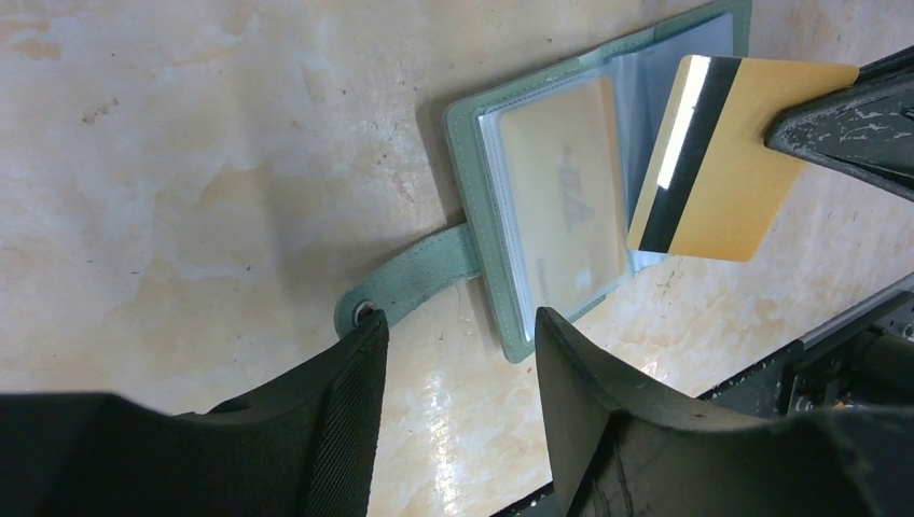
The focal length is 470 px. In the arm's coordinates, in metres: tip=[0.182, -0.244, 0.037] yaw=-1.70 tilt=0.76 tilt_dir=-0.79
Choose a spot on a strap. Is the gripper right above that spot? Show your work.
Strap: at (435, 264)
Spot straight below the gripper: (432, 296)
Gap right in the picture ~ 0.002 m
Gap up in the picture ~ 0.011 m
Picture right, in the arm's axes = (cos(yaw), sin(yaw)) = (cos(-1.70), sin(-1.70)) = (-0.129, -0.992)
Picture up, in the arm's axes = (-sin(yaw), cos(yaw)) = (0.992, -0.129)
Move = gap right * picture right + gap up * picture up = 0.002 * (-0.129, -0.992) + 0.011 * (0.992, -0.129) = (0.011, -0.003) m
Target = tip + move = (0.182, -0.244) + (0.011, -0.003) = (0.193, -0.247) m
Length of the move = sqrt(0.011**2 + (-0.003)**2) = 0.011 m
Lined up (within 0.02 m)? 0.011 < 0.02, so yes
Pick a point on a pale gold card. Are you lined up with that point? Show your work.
Pale gold card: at (559, 142)
Spot straight below the gripper: (432, 296)
Gap right in the picture ~ 0.047 m
Gap up in the picture ~ 0.053 m
Picture right, in the arm's axes = (cos(yaw), sin(yaw)) = (cos(-1.70), sin(-1.70)) = (-0.129, -0.992)
Picture up, in the arm's axes = (-sin(yaw), cos(yaw)) = (0.992, -0.129)
Move = gap right * picture right + gap up * picture up = 0.047 * (-0.129, -0.992) + 0.053 * (0.992, -0.129) = (0.047, -0.053) m
Target = tip + move = (0.182, -0.244) + (0.047, -0.053) = (0.229, -0.297) m
Length of the move = sqrt(0.047**2 + (-0.053)**2) = 0.071 m
Lined up (within 0.02 m)? 0.071 >= 0.02, so no
